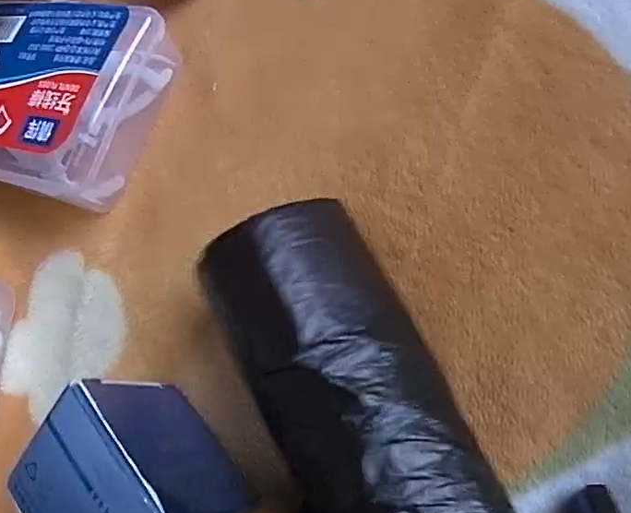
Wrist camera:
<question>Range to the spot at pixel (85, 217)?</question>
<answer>The depth is 5.5 inches.</answer>
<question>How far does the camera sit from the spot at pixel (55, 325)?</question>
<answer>The depth is 5.2 inches.</answer>
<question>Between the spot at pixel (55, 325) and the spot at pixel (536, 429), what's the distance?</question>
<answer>Best guess: 4.5 inches.</answer>
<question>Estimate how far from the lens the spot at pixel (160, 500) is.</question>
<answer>Its depth is about 3.3 inches.</answer>
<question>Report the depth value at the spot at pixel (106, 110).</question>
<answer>That's 5.3 inches.</answer>
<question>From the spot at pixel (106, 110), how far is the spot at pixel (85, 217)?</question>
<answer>Just about 1.1 inches.</answer>
